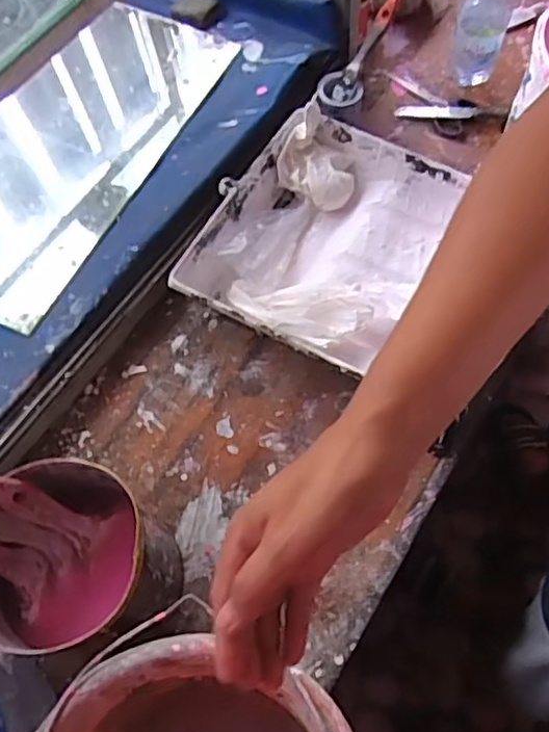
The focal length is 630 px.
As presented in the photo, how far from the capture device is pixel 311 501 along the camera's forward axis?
30.5cm

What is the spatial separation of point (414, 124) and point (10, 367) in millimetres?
605

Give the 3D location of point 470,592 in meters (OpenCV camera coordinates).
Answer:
(0.423, 0.489, 1.273)

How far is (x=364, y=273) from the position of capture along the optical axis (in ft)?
2.431

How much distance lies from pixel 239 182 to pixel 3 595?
19.88 inches

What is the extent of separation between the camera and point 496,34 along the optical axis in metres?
0.823

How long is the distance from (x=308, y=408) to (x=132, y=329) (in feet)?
0.731

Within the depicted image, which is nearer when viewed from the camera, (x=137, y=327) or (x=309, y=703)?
(x=309, y=703)

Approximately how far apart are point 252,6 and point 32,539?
29.12 inches

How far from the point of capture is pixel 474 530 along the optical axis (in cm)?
131.9

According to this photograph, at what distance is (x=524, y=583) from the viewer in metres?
1.259

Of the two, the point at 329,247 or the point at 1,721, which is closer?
the point at 1,721

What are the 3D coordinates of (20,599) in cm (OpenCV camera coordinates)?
(-21.6, 20.2, 54.2)

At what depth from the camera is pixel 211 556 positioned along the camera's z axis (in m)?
0.626

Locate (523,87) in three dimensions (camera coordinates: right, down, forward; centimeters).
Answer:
(27.8, -30.4, 70.9)

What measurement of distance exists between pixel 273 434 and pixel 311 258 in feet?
0.729

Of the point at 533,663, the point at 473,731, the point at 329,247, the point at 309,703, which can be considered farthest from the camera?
the point at 473,731

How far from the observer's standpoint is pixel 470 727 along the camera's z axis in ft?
3.567

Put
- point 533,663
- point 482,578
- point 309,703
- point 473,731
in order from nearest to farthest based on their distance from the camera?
1. point 309,703
2. point 533,663
3. point 473,731
4. point 482,578

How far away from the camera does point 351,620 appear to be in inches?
23.53

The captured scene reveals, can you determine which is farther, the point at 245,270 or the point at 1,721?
the point at 245,270

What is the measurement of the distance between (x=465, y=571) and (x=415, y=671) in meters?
0.237

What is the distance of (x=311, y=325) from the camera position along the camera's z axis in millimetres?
683
